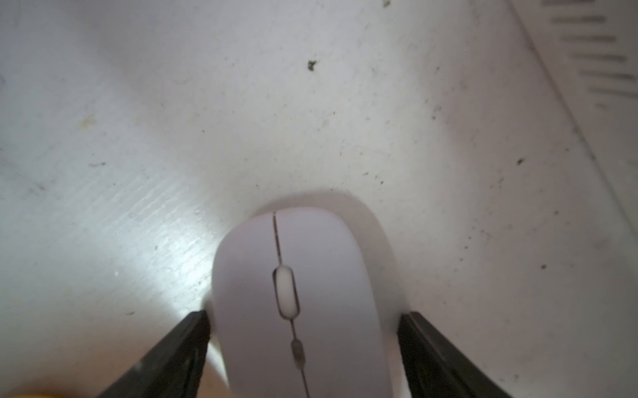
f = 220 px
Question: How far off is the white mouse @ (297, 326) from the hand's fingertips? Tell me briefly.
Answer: The Euclidean distance from the gripper fingertips to the white mouse @ (297, 326) is 0.021 m.

